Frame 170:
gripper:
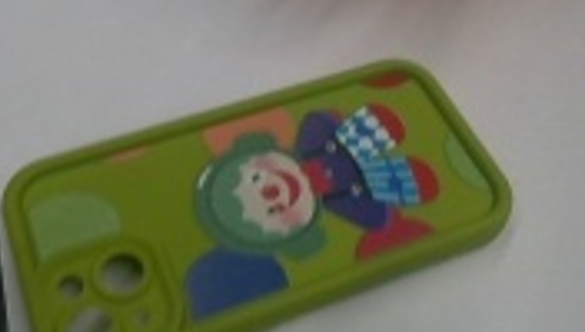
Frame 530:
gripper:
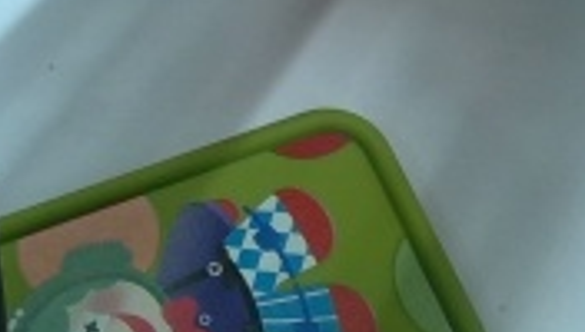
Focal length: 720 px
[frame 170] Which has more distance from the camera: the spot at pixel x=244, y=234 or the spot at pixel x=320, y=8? spot at pixel x=320, y=8
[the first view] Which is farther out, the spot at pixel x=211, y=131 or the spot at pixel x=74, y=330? spot at pixel x=211, y=131
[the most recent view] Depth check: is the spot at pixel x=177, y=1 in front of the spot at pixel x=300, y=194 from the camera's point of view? no
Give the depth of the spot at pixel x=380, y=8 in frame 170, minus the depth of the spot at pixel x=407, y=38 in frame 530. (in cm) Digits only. 9.9
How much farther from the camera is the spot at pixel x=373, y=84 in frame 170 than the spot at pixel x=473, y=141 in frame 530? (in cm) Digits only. 7.2
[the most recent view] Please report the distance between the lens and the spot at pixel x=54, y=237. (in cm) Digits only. 15.6
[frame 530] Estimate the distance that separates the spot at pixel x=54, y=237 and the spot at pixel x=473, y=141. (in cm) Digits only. 10.4
